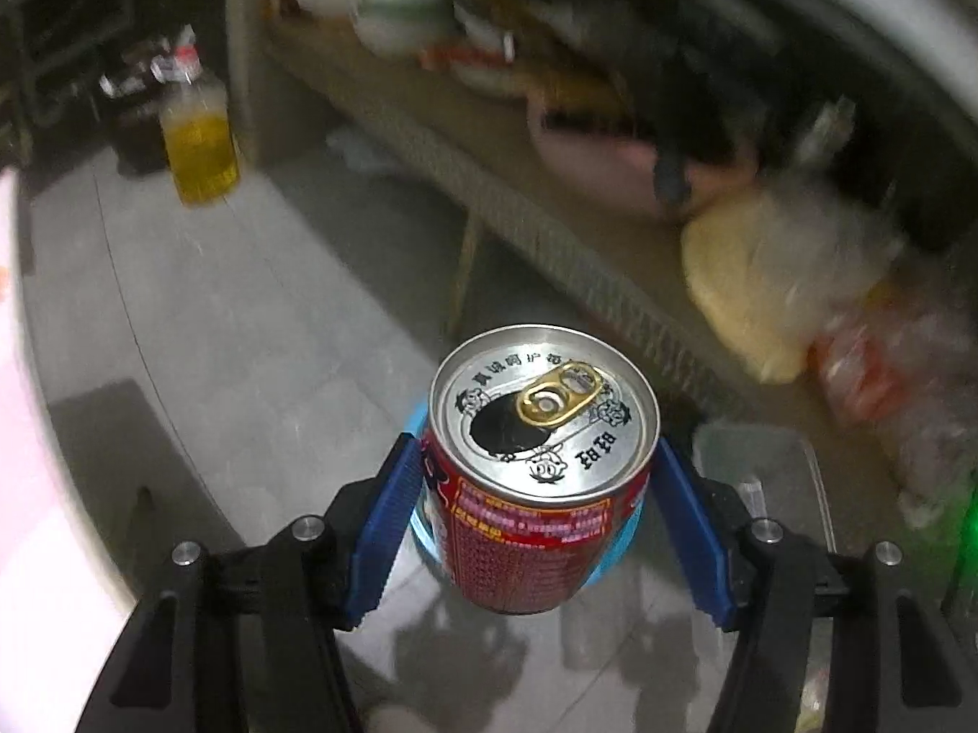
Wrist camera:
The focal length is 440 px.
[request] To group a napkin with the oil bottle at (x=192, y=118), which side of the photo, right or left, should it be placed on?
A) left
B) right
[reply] A
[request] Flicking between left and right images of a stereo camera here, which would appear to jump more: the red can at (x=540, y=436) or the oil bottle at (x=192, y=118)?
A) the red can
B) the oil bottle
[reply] A
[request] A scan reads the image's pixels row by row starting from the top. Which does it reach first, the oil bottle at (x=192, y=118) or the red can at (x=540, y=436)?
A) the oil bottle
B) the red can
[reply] A
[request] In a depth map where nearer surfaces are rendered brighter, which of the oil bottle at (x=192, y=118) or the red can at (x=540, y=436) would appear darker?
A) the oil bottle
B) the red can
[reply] A
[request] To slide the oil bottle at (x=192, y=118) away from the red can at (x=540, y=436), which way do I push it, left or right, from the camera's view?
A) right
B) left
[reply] B
